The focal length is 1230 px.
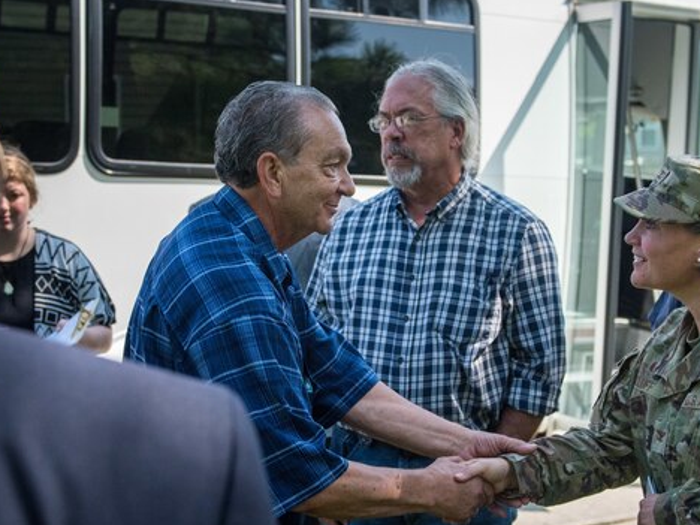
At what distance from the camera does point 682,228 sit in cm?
288

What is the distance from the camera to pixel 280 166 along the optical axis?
2.98m

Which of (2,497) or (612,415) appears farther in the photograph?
(612,415)

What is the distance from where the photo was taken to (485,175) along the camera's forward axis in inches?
310

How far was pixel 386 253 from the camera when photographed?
408 cm

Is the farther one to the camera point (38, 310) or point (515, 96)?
point (515, 96)

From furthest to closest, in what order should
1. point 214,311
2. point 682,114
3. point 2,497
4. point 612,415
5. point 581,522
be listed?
point 682,114, point 581,522, point 612,415, point 214,311, point 2,497

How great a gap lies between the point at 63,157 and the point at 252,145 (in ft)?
11.7

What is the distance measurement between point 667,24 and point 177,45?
13.1 ft

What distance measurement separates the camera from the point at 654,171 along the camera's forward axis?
28.1 ft

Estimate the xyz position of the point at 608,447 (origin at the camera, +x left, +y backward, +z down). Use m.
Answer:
(-0.69, -3.31, 0.50)

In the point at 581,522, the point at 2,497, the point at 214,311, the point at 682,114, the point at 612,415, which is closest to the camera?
the point at 2,497

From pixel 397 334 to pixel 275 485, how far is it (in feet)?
4.25

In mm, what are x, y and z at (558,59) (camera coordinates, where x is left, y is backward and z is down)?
(-1360, -8051, -1327)

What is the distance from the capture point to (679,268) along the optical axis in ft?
9.50

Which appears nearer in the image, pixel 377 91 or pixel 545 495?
pixel 545 495

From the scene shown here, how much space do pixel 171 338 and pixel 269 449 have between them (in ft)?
1.16

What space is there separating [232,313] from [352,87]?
15.8ft

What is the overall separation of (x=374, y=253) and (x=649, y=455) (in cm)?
137

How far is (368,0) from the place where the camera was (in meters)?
7.36

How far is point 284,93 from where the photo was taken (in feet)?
9.96

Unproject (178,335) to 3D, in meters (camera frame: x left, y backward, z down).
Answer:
(0.39, -2.81, 0.17)

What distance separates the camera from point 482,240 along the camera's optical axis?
3981mm
